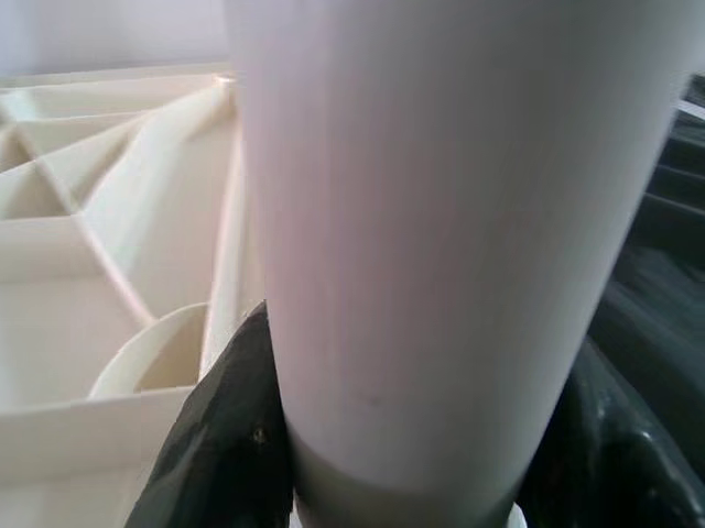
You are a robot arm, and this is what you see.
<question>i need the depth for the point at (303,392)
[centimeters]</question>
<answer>Approximately 5.6 centimetres.</answer>
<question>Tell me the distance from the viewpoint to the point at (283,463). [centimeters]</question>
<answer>Approximately 6.2 centimetres.</answer>
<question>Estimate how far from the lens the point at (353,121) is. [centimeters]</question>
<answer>Approximately 4.6 centimetres.</answer>
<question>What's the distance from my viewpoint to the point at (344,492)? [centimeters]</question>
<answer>Approximately 5.9 centimetres.</answer>
